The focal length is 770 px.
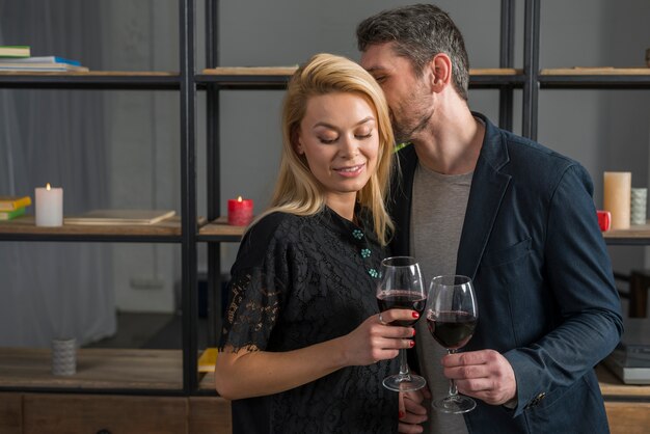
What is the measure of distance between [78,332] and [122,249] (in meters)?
1.08

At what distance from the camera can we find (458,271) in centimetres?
164

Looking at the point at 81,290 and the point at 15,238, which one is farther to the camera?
the point at 81,290

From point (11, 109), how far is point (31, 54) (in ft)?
1.21

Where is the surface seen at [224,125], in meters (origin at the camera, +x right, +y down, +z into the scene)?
(-0.79, -0.73, 6.11)

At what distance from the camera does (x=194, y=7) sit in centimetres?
249

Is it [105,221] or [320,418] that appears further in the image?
[105,221]

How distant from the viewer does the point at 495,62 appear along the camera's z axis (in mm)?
5863

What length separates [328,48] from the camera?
19.2ft

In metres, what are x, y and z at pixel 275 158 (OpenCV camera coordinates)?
(-0.39, -0.47, 6.14)

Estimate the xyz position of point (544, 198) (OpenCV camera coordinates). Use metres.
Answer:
(0.45, -0.04, 1.57)

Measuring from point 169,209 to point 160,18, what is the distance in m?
1.53

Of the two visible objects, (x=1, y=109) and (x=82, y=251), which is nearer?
(x=1, y=109)

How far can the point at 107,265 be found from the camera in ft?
19.0

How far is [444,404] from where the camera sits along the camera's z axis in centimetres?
151

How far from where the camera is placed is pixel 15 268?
181 inches

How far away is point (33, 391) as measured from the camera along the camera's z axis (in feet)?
8.68

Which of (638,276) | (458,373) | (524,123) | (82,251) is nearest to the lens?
(458,373)

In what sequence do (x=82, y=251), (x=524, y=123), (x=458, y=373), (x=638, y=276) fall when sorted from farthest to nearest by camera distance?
(x=82, y=251), (x=638, y=276), (x=524, y=123), (x=458, y=373)

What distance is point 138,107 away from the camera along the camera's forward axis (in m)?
6.23

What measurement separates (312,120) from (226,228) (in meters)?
1.13

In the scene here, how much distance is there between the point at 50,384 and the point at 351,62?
173 cm

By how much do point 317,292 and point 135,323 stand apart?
4979 millimetres
